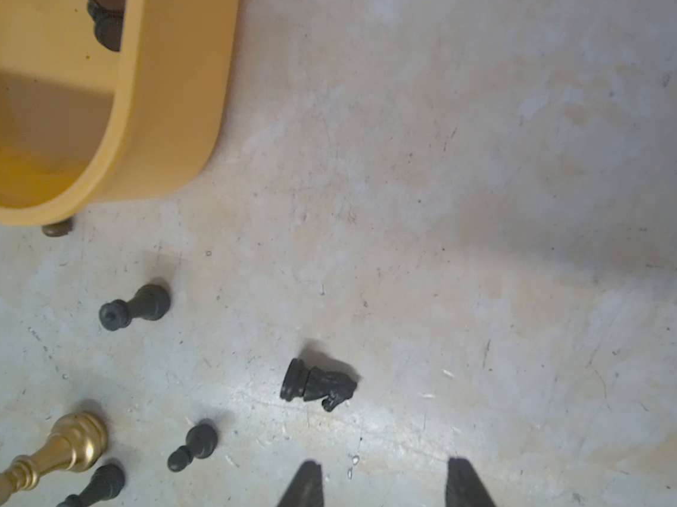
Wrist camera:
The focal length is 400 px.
1. Q: how far are the fingertips from the black knight at (318, 387) (centimeters)?
About 8.6 cm from the black knight at (318, 387).
